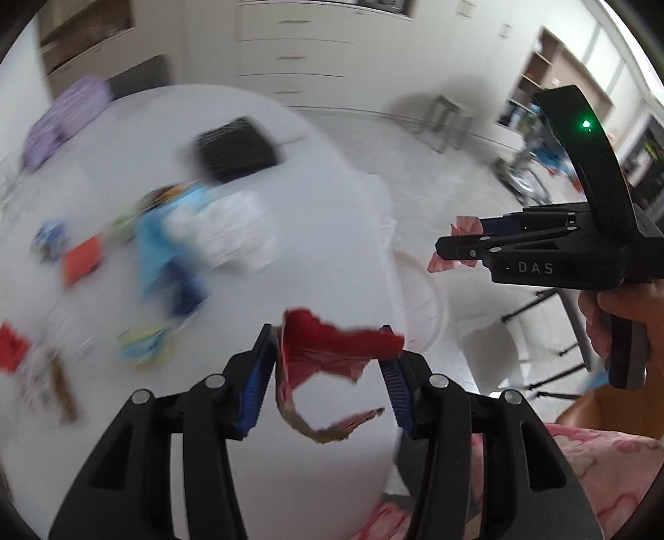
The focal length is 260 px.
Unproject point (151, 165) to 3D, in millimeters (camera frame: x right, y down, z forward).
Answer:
(-287, -168, 314)

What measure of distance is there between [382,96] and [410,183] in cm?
89.3

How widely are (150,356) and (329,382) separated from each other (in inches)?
6.51

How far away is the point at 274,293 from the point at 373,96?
208.9 cm

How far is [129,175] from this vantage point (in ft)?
0.98

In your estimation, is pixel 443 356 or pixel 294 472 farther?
pixel 443 356

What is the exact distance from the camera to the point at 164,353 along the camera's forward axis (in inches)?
7.83

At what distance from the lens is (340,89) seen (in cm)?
165.2

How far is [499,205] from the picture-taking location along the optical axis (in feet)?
5.29

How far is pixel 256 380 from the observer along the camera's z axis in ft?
0.27

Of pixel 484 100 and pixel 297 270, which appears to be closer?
pixel 297 270

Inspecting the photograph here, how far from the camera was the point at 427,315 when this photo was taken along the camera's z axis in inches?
22.86

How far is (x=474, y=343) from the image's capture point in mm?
1064

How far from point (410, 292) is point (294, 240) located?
0.44m

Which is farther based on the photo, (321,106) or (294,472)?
(321,106)

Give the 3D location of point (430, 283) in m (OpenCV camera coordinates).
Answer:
(0.228, 0.031, 0.570)

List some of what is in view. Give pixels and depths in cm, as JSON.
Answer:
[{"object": "white table", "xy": [314, 233], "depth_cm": 28.8}, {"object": "torn red wrapper", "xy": [335, 347], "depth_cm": 9.1}]

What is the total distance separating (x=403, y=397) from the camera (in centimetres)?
7.7
